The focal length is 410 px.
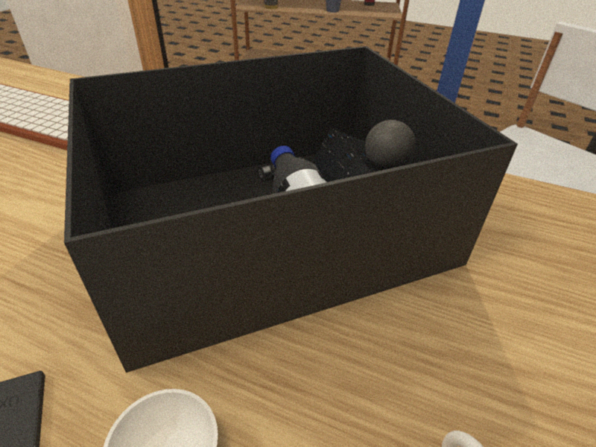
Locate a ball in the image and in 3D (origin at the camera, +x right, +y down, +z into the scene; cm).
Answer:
(390, 144), at (10.0, -8.5, 44.4)

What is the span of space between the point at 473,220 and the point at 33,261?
0.52 m

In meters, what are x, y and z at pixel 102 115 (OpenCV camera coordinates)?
(-0.249, -0.137, 0.523)

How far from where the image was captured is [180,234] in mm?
311

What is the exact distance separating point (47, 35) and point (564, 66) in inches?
73.60

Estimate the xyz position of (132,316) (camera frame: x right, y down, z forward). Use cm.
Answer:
(-13.9, 7.8, 34.6)

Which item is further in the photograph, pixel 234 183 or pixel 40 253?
pixel 234 183

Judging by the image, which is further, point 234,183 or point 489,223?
point 234,183

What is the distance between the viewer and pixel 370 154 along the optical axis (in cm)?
46.2

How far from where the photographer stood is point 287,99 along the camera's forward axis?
1.991 ft

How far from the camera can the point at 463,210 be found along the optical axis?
0.43m

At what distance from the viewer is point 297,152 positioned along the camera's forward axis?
0.67m

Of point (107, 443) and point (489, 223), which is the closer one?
point (107, 443)

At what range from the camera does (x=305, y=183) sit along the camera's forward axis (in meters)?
0.46

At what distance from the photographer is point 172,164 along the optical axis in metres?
0.60

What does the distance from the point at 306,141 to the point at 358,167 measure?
0.698ft

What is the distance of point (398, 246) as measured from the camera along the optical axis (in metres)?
0.43

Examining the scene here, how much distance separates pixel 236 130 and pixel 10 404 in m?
0.42
